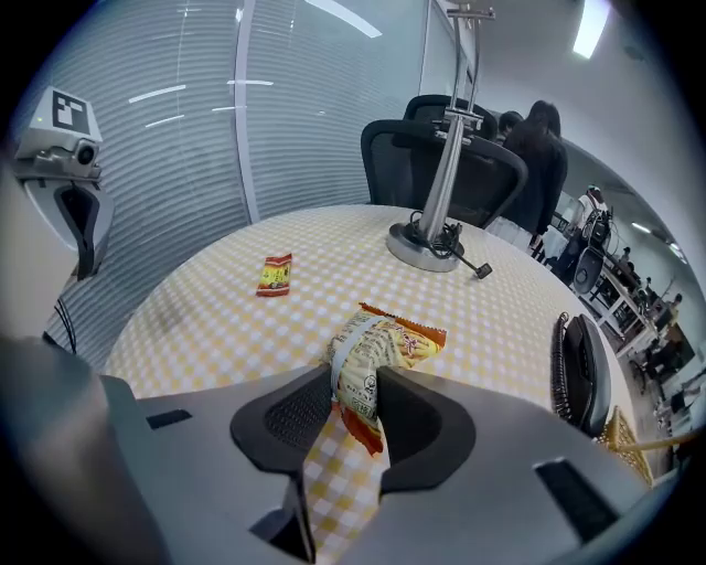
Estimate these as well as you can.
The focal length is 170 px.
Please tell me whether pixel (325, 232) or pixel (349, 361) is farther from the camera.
pixel (325, 232)
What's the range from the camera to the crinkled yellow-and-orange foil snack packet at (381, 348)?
about 107 mm
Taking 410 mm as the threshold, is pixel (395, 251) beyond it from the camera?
no
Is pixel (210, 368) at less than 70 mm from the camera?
no
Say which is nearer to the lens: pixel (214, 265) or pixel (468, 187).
pixel (214, 265)
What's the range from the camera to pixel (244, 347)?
about 148 mm
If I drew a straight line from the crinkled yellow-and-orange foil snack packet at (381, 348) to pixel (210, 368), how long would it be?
about 167 mm
